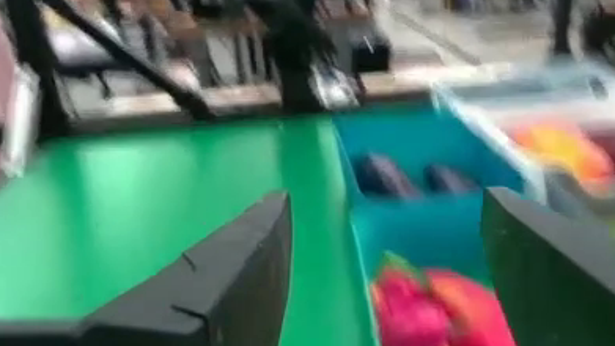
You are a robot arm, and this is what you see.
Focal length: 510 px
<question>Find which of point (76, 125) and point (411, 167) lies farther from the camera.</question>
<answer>Point (76, 125).</answer>
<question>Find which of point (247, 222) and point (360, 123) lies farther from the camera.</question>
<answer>Point (360, 123).</answer>
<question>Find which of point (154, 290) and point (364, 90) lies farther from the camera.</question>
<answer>Point (364, 90).</answer>
